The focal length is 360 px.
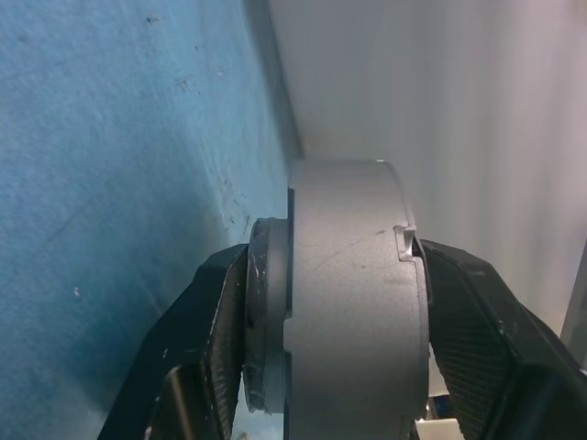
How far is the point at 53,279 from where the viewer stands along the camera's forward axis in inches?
2.92

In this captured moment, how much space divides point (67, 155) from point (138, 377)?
5.3cm

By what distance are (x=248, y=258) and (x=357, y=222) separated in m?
0.028

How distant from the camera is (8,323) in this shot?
65mm

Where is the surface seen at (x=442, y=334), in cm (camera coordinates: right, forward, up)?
(3.4, 8.3, -2.6)

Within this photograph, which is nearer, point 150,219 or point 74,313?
point 74,313

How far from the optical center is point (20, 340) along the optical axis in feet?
0.217

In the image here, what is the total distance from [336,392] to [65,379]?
5.5 centimetres

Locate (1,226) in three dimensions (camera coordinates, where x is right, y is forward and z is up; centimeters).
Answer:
(-5.4, 6.5, -0.1)

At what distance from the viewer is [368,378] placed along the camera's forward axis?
72 mm

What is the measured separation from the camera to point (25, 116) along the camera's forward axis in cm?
7.3

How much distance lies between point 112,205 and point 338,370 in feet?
0.228

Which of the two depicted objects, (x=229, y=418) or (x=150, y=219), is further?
(x=150, y=219)

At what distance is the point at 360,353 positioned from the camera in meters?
0.071

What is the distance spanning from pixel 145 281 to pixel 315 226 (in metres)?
0.052

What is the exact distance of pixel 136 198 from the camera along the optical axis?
10.5 centimetres

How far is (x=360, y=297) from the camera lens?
7.4cm

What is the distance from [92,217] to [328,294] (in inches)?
2.33

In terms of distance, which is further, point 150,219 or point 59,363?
point 150,219

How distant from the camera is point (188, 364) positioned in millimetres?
62

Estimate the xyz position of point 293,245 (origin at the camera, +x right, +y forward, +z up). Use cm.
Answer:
(0.0, 7.9, -0.5)
